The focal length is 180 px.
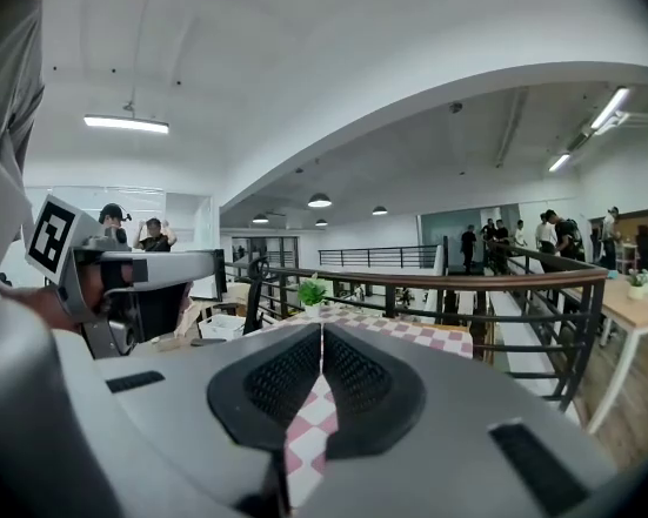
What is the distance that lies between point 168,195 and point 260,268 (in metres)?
3.011

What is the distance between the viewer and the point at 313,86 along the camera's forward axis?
1.358 metres

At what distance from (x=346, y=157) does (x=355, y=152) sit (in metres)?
0.335

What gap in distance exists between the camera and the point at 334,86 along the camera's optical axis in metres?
1.182

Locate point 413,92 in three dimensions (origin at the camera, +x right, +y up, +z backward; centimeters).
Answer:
(58.2, 105.2, -77.6)

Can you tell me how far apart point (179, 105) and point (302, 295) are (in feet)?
12.031

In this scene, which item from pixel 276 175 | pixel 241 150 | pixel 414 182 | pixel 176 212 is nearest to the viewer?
pixel 276 175

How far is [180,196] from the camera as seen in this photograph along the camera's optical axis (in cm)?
277.9

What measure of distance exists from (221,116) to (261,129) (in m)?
1.331

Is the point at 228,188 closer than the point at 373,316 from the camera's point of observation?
No

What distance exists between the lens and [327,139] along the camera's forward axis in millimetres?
1333

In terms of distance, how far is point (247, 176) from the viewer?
7.725ft

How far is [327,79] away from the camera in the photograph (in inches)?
48.39

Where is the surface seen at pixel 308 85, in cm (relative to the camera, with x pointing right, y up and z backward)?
(-16.7, 187.4, -139.8)

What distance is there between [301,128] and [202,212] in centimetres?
295.5

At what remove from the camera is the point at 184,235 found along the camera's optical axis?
123.11 inches

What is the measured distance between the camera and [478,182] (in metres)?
4.157

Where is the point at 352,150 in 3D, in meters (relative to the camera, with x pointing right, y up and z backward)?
(0.670, 2.521, -3.676)

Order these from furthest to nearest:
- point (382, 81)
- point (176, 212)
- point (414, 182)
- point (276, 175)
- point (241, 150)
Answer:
1. point (414, 182)
2. point (176, 212)
3. point (241, 150)
4. point (276, 175)
5. point (382, 81)

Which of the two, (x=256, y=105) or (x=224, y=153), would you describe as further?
(x=224, y=153)

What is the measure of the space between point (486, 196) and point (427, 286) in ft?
18.877

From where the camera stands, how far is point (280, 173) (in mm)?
1986

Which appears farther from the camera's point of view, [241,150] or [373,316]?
[241,150]
